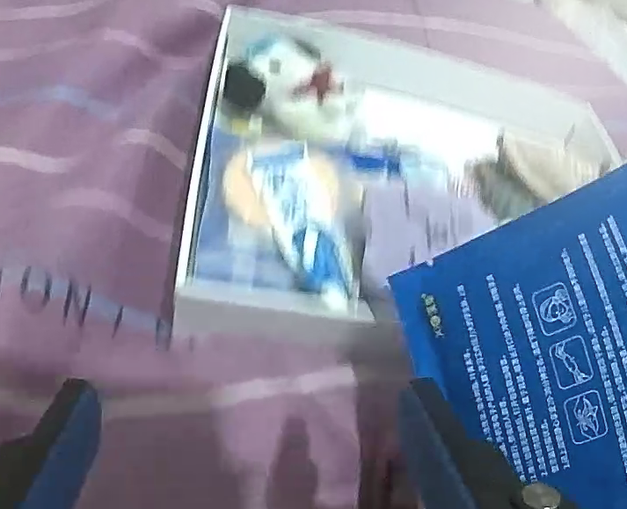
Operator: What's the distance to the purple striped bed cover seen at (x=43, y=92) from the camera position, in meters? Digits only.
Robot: 0.235
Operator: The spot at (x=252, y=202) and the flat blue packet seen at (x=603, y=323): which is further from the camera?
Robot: spot at (x=252, y=202)
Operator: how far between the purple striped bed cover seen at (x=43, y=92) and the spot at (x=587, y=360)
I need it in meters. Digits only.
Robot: 0.256
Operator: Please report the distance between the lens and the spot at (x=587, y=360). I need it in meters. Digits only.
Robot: 0.139
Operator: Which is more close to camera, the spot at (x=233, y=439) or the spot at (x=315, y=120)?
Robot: spot at (x=233, y=439)
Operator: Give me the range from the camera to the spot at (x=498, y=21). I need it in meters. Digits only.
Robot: 0.411
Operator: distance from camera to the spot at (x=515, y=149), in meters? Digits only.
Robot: 0.290
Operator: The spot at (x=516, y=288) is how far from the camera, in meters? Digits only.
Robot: 0.156
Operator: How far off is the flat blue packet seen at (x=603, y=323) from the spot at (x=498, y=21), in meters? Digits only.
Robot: 0.355
